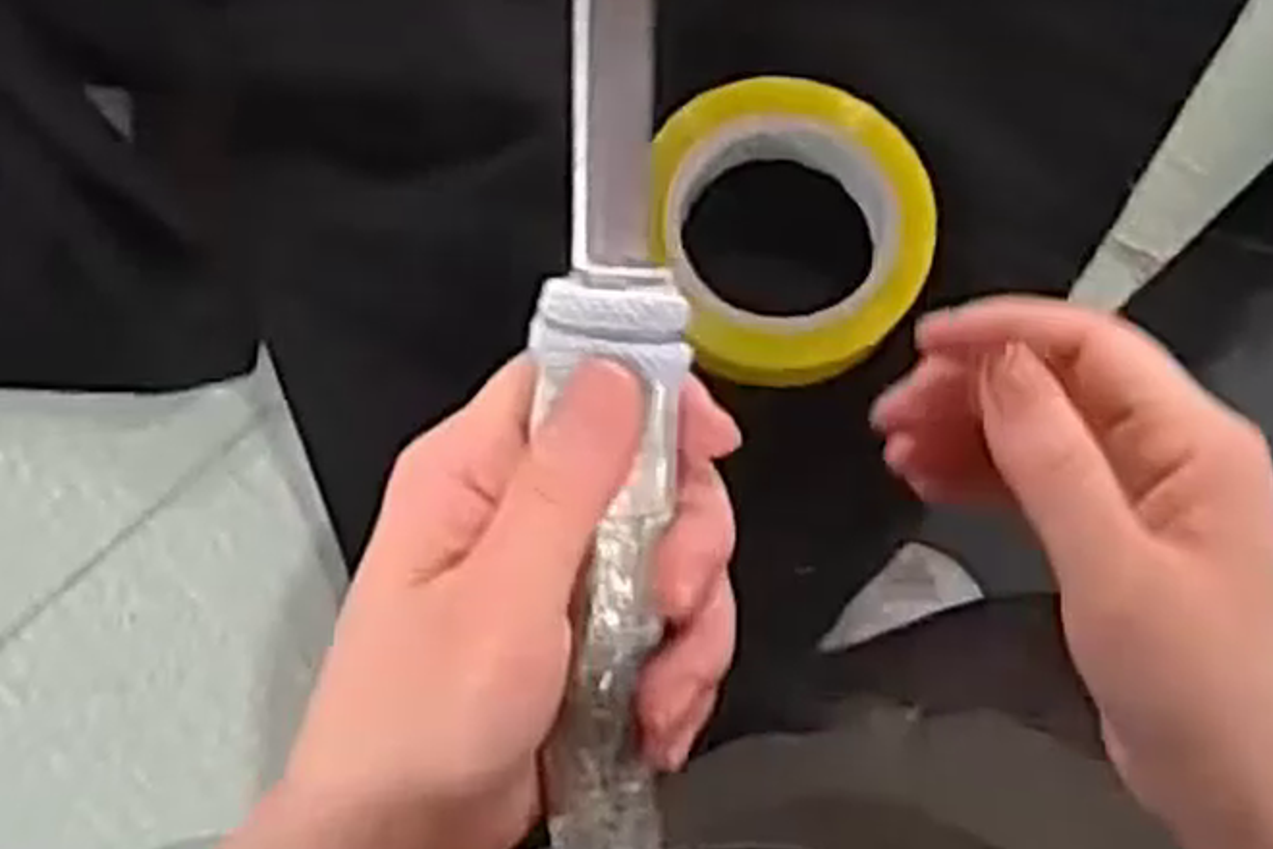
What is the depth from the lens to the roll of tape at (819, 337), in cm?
55.8
